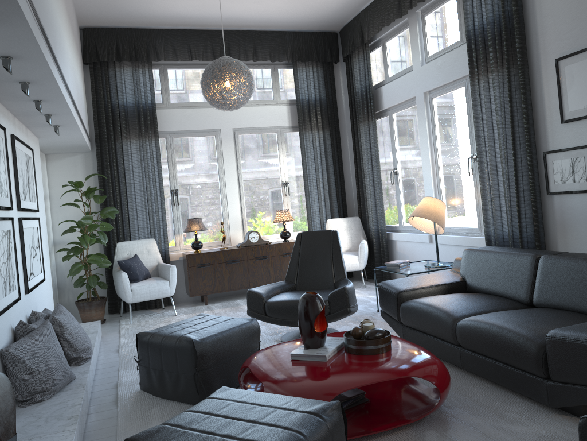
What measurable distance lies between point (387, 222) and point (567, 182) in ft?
9.35

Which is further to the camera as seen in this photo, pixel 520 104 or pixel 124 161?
pixel 124 161

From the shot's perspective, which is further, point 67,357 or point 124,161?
point 124,161

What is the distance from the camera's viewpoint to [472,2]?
430 cm

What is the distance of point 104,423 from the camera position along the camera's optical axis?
2.73 meters

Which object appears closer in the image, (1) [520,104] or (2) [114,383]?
(2) [114,383]

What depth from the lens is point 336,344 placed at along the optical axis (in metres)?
2.62

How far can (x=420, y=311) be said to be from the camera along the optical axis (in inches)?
128

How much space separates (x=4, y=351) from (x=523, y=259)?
119 inches

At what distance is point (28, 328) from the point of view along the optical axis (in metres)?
3.01

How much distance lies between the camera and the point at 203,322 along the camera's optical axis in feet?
10.6

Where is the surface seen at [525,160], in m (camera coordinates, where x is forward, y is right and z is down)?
(3.95, 1.81, -0.31)

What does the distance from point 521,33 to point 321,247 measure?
2.30m

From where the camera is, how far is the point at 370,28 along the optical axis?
5877 mm

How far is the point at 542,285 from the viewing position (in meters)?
3.03

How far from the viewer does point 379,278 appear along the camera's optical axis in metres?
6.22

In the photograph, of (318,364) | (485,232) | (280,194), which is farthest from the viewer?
(280,194)

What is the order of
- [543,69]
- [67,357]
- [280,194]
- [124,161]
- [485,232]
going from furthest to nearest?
[280,194], [124,161], [485,232], [543,69], [67,357]

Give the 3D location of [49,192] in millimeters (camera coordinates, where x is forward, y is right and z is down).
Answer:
(5750, -2761, -84)

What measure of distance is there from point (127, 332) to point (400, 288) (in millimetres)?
2708

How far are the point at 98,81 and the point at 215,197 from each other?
1907mm

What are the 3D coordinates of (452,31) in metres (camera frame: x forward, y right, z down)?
(4.84, 1.51, -1.60)

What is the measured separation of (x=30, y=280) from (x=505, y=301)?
3.20 metres
